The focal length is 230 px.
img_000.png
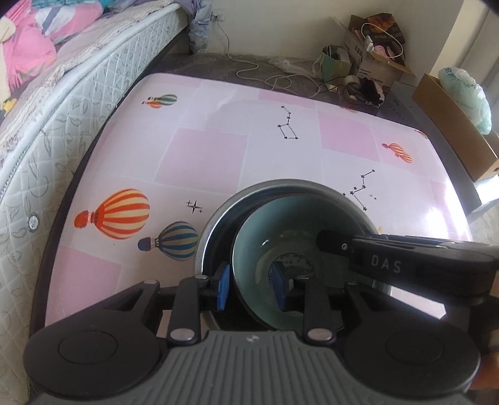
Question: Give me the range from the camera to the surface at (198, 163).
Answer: That's 0.274 m.

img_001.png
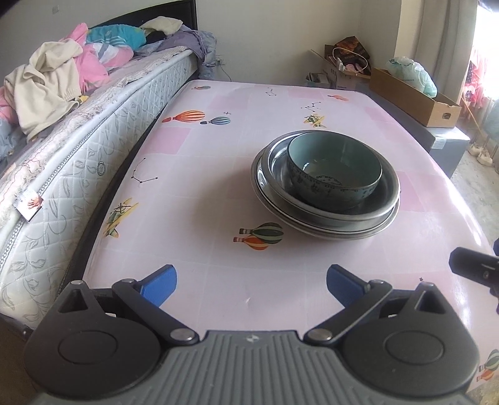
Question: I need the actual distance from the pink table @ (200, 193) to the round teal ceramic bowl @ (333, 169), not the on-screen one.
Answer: Around 0.184 m.

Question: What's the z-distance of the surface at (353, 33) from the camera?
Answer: It's about 1.344 m away.

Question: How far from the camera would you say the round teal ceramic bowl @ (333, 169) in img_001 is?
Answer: Approximately 0.291 m.

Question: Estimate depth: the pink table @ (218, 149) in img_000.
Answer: 0.288 m from the camera.

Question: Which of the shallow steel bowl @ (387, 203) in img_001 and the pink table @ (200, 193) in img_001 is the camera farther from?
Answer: Farther: the pink table

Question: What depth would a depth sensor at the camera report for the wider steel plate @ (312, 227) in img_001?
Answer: Approximately 0.226 m.

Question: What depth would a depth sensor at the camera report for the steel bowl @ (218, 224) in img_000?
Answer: The camera is 0.181 m from the steel bowl @ (218, 224) in img_000.

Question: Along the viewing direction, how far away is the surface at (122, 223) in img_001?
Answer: 0.275 m from the camera.

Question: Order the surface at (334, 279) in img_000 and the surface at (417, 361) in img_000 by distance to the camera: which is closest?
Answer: It looks like the surface at (417, 361) in img_000 is nearer.

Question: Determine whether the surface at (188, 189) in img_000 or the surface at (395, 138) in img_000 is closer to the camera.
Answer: Should be the surface at (188, 189) in img_000.

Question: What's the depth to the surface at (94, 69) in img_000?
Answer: 0.452 m from the camera.

